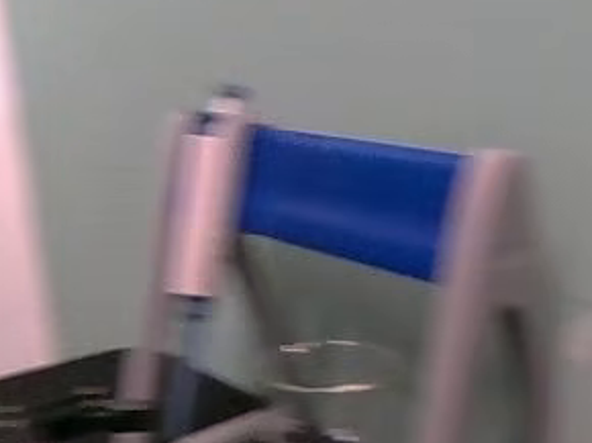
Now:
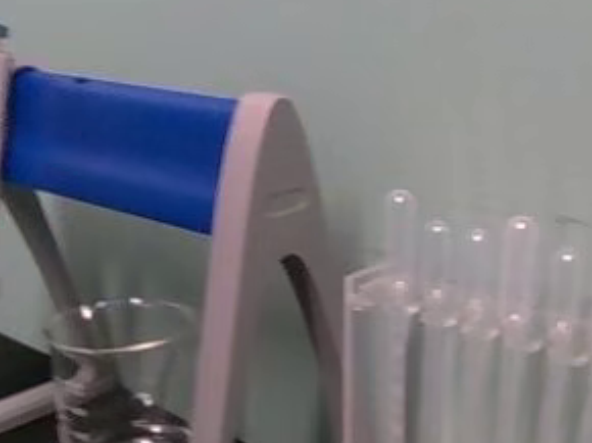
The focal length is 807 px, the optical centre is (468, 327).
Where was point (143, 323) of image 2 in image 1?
[349, 366]
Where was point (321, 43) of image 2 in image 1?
[537, 99]
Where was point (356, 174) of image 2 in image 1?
[566, 226]
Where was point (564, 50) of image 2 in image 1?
out of view
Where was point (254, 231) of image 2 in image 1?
[481, 281]
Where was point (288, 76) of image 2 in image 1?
[502, 131]
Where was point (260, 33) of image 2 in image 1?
[475, 90]
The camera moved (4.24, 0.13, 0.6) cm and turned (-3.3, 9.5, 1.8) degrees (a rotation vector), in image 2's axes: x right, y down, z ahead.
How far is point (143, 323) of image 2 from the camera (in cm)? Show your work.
In image 1: (349, 366)
Lens distortion: small
Corrected for the turn = (349, 366) rotated by (3.3, -9.5, -1.8) degrees = (208, 326)
Shift in x = 208 - 143 = 65 px
Pixels from centre = 208 - 468 = -260 px
Depth = (focal length × move right - pixels from centre × move ahead) / shift = (807 × 4.24 - (-260) × 0.6) / 65 = (3421.68 - (-156)) / 65 = 3577.68 / 65 = 55.0 cm
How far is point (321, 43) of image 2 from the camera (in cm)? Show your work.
In image 1: (537, 99)
Lens distortion: small
Corrected for the turn = (537, 99) rotated by (3.3, -9.5, -1.8) degrees = (395, 48)
Shift in x = 395 - 321 = 74 px
Pixels from centre = 395 - 468 = -73 px
Depth = (focal length × move right - pixels from centre × move ahead) / shift = (807 × 4.24 - (-73) × 0.6) / 74 = (3421.68 - (-43.8)) / 74 = 3465.48 / 74 = 46.8 cm
